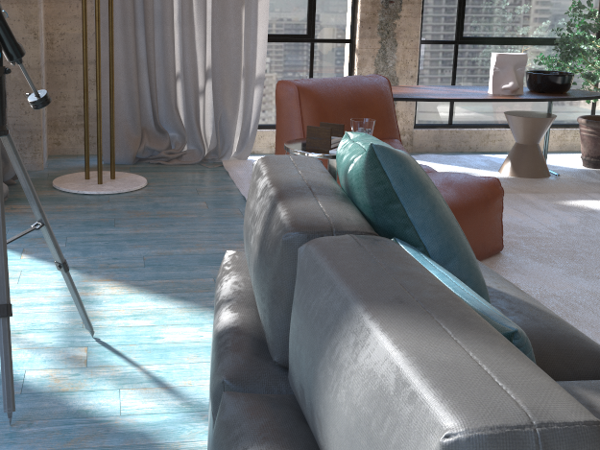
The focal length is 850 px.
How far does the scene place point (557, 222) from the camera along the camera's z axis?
4547mm

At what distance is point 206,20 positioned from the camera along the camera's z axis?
18.6 ft

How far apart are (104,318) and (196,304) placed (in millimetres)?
357

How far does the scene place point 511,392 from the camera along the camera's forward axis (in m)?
1.07

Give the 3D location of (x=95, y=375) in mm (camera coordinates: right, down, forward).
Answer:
(-625, 460, 2585)

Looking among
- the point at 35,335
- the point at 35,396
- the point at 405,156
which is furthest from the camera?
the point at 35,335

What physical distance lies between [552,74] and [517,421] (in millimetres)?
5209

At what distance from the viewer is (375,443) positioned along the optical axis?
1.16 meters

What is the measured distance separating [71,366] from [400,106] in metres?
4.13

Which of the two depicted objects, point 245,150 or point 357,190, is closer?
point 357,190

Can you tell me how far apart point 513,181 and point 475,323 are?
171 inches

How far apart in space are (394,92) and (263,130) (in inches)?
43.7

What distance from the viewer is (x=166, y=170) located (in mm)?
5482

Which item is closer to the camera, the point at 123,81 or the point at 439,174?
the point at 439,174

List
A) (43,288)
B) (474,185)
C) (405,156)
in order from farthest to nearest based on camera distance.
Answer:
1. (474,185)
2. (43,288)
3. (405,156)

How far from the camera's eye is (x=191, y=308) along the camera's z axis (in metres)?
3.16

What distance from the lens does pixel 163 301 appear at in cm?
321

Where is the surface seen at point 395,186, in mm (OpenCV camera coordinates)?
(212, -87, 1930)

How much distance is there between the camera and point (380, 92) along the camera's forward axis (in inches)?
163

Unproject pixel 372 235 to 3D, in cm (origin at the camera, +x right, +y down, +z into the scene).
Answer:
(15, 2, 180)

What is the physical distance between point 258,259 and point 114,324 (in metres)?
1.17

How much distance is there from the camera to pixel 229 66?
5.62 meters

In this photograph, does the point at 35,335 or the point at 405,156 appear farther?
the point at 35,335
